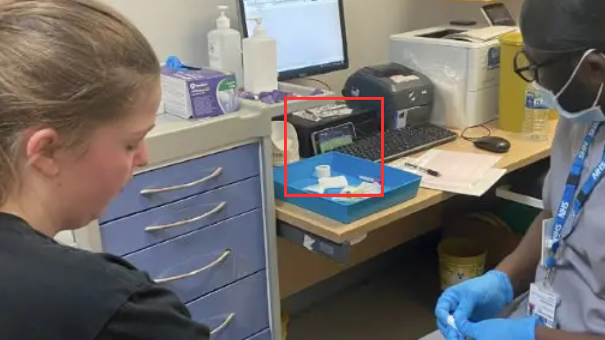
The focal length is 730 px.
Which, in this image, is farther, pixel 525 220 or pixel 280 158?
pixel 525 220

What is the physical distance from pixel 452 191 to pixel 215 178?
1.95ft

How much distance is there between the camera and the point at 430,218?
3007 mm

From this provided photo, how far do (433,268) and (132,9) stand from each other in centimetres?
169

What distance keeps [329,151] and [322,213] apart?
374 mm

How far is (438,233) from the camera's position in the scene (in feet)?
10.3

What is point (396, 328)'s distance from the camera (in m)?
2.63

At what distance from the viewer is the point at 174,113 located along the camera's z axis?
175 cm

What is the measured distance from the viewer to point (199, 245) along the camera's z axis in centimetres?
174

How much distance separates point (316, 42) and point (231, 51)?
0.34 metres

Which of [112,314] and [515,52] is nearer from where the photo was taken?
[112,314]

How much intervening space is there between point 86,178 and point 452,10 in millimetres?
2312

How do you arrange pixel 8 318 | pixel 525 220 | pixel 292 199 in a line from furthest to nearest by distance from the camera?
pixel 525 220 > pixel 292 199 > pixel 8 318

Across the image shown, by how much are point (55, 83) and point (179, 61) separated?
112 cm

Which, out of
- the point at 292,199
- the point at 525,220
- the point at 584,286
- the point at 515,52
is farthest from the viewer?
the point at 525,220

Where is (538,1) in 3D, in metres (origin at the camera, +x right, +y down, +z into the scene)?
(0.43, -0.31, 1.32)

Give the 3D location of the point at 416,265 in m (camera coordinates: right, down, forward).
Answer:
(0.49, 0.41, 3.11)

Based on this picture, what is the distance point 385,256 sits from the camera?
3.06 m

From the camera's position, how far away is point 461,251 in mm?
2793

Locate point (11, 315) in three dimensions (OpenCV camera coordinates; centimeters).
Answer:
(-30, 15, 75)

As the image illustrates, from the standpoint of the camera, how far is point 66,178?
0.87 meters

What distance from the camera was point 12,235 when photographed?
0.80 metres

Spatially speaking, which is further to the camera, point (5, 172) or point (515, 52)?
point (515, 52)
